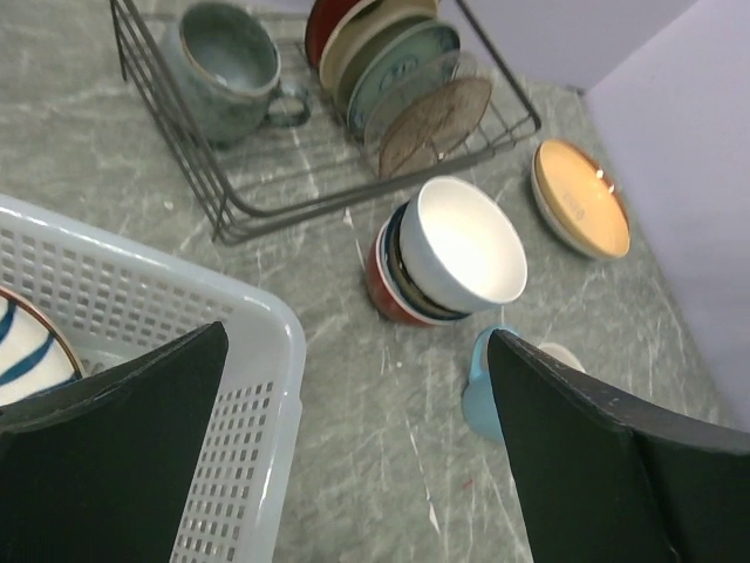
(1) Can you tell me the distance from the gripper's fingers to the striped plate at [38, 358], in millimetres? Number only.
Solution: 231
(2) Depth reading at the white plastic bin at [121, 298], in millimetres? Number only.
Solution: 288
(3) How far must the end effector move forward until its tips are level with the light blue mug at [477, 401], in millimetres? Number only.
Solution: 117
(4) Sideways adjustment for the light blue mug at [477, 401], in millimetres?
Solution: right by 106
